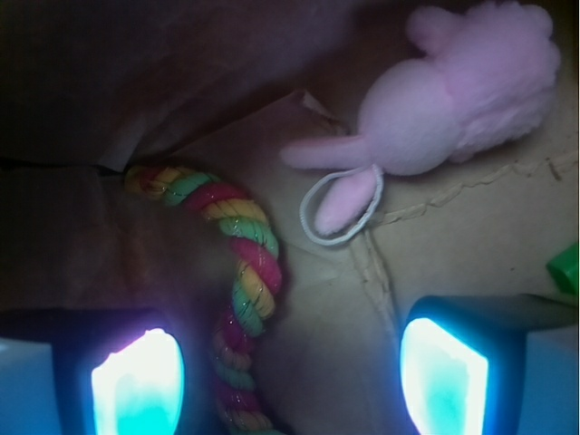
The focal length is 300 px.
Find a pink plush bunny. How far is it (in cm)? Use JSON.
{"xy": [480, 90], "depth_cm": 8.2}
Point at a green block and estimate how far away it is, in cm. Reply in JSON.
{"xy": [563, 266], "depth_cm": 9.8}
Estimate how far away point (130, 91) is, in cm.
10.2
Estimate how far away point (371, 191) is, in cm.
10.8
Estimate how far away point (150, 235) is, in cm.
14.0
